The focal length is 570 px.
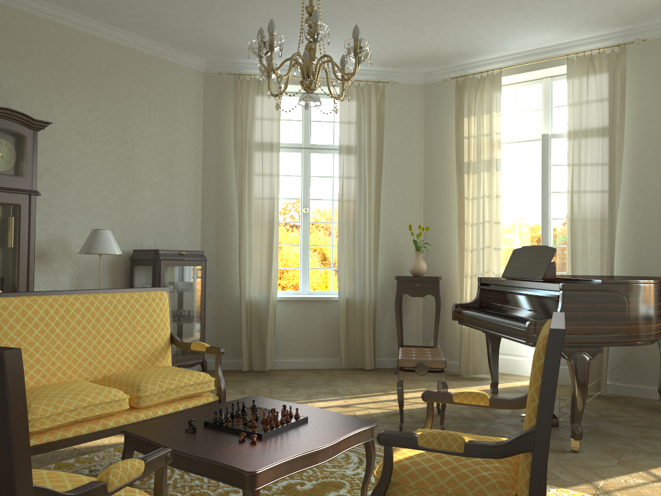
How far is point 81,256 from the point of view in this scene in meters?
5.55

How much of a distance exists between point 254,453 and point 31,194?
3.41 metres

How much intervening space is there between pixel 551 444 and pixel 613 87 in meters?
3.54

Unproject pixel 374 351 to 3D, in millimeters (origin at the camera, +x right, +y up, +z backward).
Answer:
(525, -1222, -6797)

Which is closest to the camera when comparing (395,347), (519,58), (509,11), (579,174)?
(509,11)

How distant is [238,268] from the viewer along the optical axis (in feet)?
22.2

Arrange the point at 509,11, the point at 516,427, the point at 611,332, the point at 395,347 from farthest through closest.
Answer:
the point at 395,347 > the point at 509,11 > the point at 516,427 > the point at 611,332

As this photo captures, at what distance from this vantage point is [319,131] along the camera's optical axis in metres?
7.24

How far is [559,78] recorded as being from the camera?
641 cm

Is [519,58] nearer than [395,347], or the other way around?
[519,58]

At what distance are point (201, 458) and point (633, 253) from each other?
16.1 ft

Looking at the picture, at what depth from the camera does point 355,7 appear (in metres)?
5.21

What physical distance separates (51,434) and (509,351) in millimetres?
5174

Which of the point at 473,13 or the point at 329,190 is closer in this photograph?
the point at 473,13

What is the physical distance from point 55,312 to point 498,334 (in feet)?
10.2

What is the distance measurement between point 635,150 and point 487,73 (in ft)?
6.11

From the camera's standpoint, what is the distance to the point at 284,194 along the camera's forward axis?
23.5 ft

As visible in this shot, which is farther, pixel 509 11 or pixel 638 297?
pixel 509 11

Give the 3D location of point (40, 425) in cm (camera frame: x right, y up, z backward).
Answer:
(-142, -87, -280)

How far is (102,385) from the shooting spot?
11.4 ft

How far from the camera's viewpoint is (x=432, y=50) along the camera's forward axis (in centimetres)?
626

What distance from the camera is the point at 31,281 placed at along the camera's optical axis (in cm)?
468

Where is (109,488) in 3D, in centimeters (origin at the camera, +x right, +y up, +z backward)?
(-59, -64, -152)
